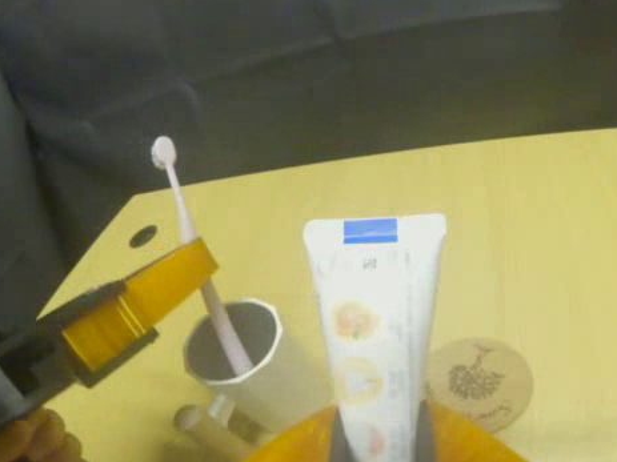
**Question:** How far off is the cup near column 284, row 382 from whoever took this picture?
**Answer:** 25.5 centimeters

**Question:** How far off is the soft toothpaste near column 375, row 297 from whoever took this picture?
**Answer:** 11.1 centimeters

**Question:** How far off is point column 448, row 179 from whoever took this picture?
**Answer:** 50.6 centimeters

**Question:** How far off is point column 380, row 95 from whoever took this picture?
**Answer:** 61.9 centimeters

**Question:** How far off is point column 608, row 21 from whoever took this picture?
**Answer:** 38.4 centimeters

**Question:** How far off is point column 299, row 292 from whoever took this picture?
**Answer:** 42.3 centimeters

